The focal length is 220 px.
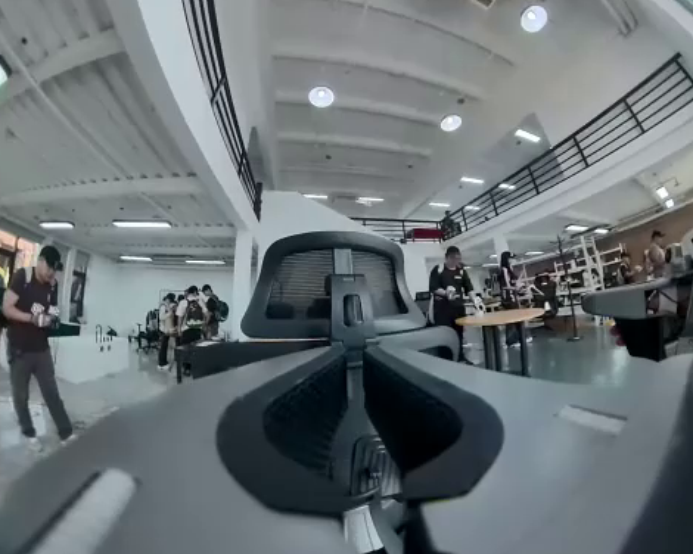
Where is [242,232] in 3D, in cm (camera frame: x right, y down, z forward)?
(-178.2, -72.9, 356.3)

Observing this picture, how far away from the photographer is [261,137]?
414.4 cm

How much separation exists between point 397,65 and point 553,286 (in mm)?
5535

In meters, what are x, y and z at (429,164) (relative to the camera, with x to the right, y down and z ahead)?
(3.127, -4.151, 7.275)

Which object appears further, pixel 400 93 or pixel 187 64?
pixel 400 93

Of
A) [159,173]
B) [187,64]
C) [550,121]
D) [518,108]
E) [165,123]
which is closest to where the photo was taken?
[187,64]

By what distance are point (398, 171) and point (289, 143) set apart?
4.158 m

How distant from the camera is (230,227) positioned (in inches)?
150.40

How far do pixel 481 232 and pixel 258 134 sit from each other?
19.169 feet

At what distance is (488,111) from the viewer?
434.4cm

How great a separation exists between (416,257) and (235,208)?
3.974 metres

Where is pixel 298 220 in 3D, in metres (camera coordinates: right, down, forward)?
(-1.029, -1.191, 4.568)

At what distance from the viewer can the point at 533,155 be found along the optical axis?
549.2 centimetres

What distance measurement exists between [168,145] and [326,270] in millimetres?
2417

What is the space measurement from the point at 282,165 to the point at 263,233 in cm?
395.0

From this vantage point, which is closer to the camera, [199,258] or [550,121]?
[550,121]

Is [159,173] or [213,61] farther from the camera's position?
[159,173]

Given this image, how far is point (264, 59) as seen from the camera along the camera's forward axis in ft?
9.268

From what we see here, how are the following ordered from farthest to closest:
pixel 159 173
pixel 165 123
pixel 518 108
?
pixel 518 108 > pixel 159 173 > pixel 165 123

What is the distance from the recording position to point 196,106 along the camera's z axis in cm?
125.0

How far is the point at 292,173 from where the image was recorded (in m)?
7.424

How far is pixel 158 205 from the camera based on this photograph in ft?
8.865

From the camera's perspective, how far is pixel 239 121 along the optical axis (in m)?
2.975
